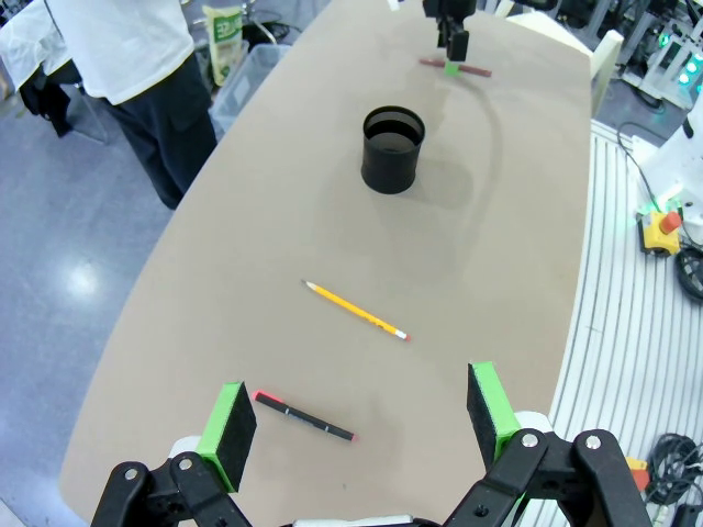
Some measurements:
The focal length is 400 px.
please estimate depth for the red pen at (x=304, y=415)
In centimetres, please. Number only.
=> 45.7
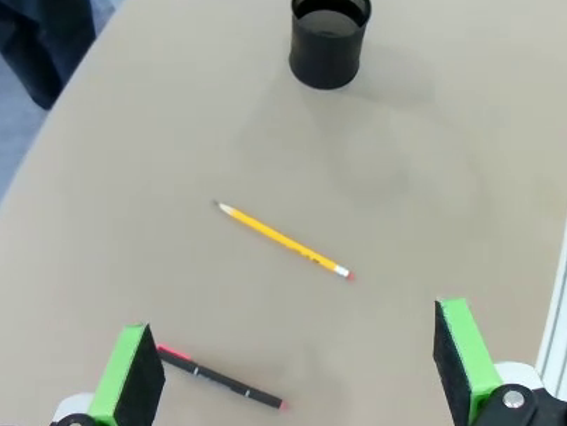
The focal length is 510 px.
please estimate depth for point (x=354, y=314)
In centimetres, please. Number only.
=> 48.9
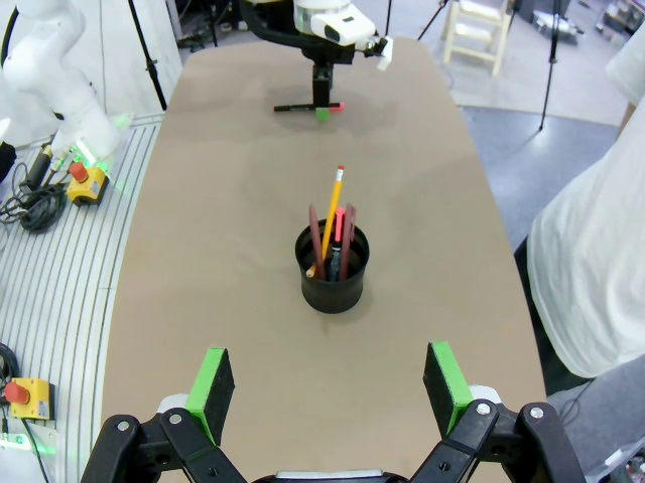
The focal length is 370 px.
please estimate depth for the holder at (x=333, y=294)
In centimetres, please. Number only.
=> 42.2
